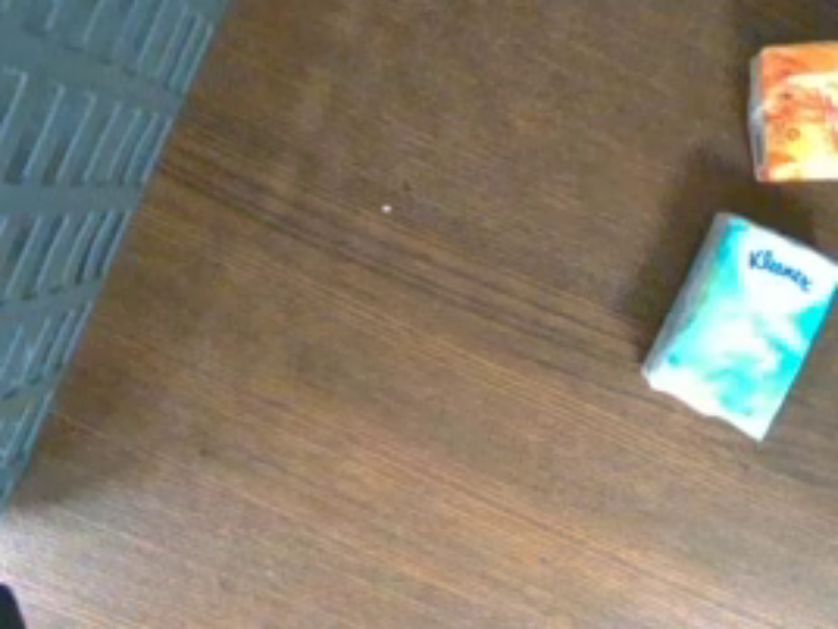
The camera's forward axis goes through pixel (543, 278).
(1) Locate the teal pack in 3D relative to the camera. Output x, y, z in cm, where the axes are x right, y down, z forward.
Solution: (7.8, 1.7, 39.3)
